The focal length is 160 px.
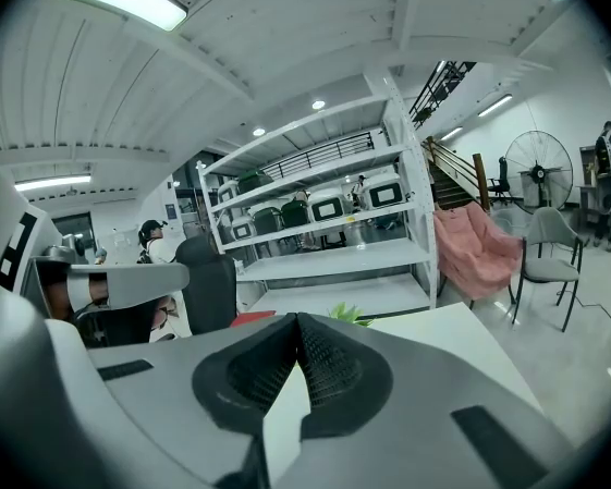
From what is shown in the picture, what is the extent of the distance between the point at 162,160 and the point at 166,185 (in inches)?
82.27

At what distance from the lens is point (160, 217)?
334.4cm

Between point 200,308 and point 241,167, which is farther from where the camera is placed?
point 241,167

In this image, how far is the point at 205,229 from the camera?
4848 mm

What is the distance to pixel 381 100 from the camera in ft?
3.014

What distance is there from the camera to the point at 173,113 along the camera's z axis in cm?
136.1

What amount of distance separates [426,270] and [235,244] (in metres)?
1.798

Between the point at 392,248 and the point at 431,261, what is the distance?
40.5cm

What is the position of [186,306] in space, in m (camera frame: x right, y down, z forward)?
(-0.759, 0.414, 0.884)

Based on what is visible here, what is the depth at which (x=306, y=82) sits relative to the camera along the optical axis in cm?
143.7

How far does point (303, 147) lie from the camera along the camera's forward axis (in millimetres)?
1665

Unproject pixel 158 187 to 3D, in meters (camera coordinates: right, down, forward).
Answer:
(-3.968, -1.480, 3.314)

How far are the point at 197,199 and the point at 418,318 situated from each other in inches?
239.43

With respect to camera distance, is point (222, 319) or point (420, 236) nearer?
point (222, 319)

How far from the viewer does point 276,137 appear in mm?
1232

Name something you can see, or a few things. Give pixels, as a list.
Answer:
- plant (349,312)

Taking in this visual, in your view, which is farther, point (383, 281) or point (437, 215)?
point (383, 281)

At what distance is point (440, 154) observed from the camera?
364.6cm
